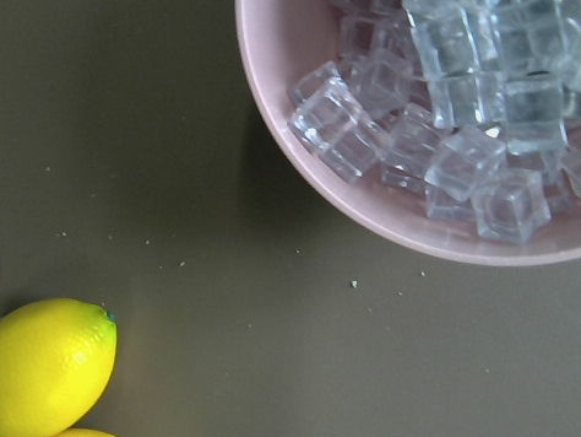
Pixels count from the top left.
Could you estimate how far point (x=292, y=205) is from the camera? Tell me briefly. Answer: Maybe 12.7 inches.
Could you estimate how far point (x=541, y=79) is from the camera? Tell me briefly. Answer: Maybe 8.8 inches.
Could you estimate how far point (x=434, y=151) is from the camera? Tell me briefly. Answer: Maybe 9.6 inches.
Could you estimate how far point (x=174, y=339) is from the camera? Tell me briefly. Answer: Maybe 13.1 inches.
